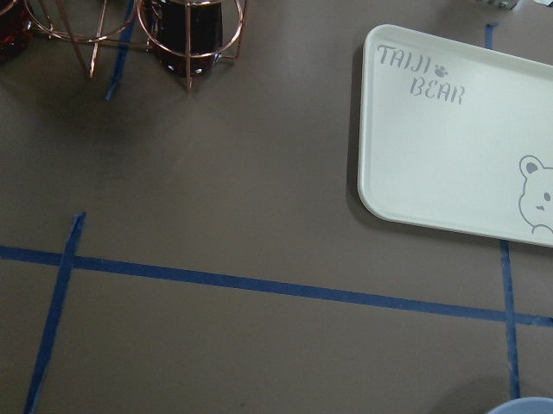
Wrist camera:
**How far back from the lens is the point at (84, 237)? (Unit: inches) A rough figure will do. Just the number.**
13

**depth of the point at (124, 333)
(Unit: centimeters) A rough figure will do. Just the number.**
32

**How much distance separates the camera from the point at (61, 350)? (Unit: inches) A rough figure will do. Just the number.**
12

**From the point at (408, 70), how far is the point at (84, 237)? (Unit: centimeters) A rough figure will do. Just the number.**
36

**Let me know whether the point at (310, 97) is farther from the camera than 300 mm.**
Yes

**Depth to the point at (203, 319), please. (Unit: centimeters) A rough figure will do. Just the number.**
33

